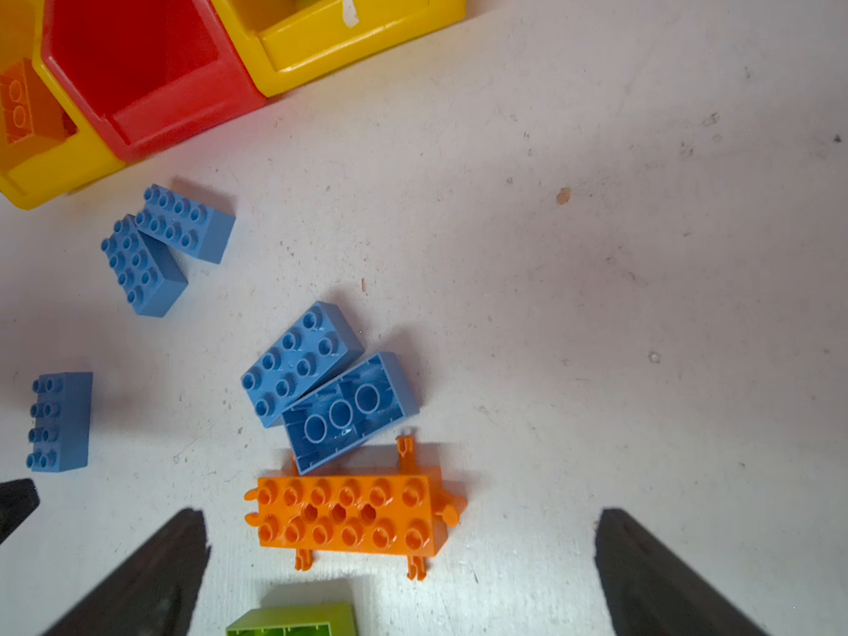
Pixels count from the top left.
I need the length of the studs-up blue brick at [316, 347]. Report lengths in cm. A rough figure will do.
7 cm
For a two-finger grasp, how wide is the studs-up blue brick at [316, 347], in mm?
30 mm
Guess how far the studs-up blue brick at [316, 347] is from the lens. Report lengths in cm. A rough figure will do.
22 cm
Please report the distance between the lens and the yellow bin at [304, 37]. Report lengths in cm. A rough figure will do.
23 cm
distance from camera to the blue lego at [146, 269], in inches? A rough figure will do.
11 in
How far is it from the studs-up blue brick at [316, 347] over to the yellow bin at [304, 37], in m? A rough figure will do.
0.15 m
